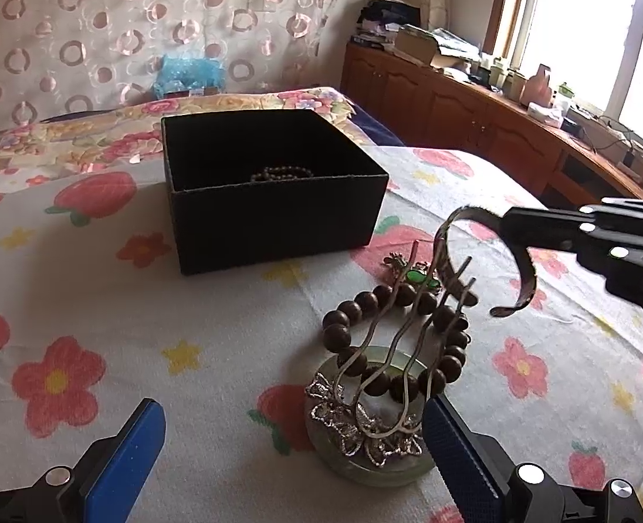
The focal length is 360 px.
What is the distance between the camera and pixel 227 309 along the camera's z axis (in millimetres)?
188

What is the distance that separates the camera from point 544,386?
0.182 m

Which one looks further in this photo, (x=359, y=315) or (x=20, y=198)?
(x=20, y=198)

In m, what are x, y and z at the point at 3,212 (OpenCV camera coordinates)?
(-0.276, -0.055, 0.224)

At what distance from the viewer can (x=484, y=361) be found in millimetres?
190

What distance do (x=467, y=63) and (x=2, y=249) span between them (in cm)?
195.6

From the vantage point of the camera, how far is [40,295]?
0.554ft

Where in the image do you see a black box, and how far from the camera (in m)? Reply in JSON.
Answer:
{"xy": [271, 198], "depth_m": 0.190}

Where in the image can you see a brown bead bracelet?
(389,337)

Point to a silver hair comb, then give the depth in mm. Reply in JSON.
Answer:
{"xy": [371, 432], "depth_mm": 138}

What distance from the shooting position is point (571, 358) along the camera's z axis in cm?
20.5

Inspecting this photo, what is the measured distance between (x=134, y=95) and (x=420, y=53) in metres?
1.524

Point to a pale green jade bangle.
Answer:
(371, 467)

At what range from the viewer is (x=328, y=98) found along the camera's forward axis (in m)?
1.354

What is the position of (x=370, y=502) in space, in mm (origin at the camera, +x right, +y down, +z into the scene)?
(22, 97, 122)

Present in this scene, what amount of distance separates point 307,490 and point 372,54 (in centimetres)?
219.8

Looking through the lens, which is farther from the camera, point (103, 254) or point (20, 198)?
point (20, 198)

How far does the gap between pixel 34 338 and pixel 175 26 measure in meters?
2.019

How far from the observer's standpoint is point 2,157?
0.750 meters

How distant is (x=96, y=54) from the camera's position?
4.559 ft

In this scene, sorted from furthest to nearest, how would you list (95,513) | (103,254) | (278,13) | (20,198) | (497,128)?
(278,13) > (497,128) > (20,198) > (103,254) > (95,513)
